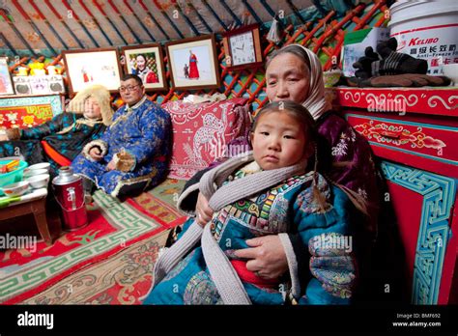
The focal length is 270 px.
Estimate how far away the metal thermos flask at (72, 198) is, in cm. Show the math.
Edges: (65, 167), (74, 230)
Actual size ~ 35.9 cm
Apparent size = sqrt((74 - 65)**2 + (230 - 167)**2) = 64 px
Distance = focal length * actual size / apparent size = 270 * 35.9 / 64 = 151.5 cm
